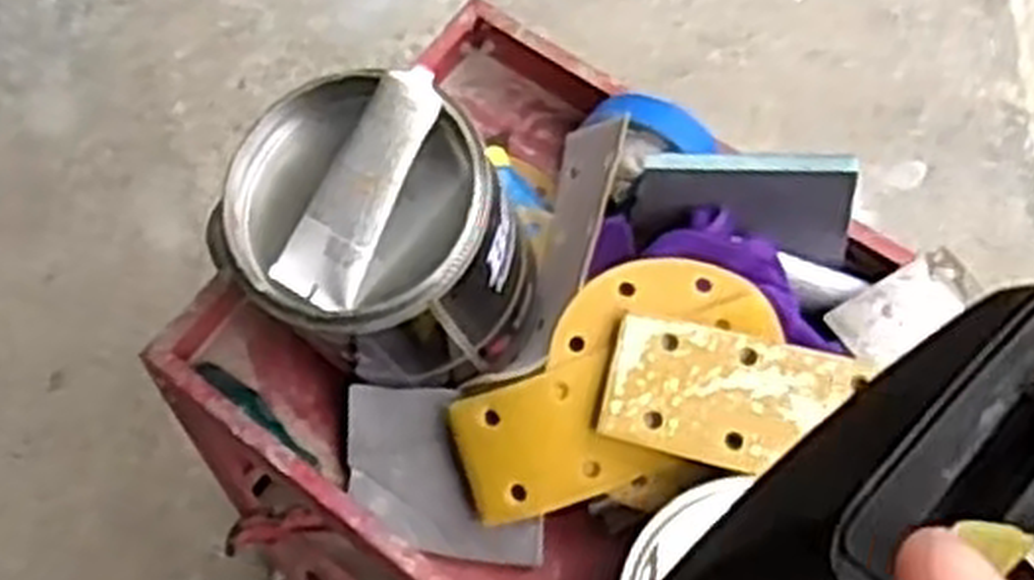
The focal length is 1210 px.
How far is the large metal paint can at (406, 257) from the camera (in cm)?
70.4
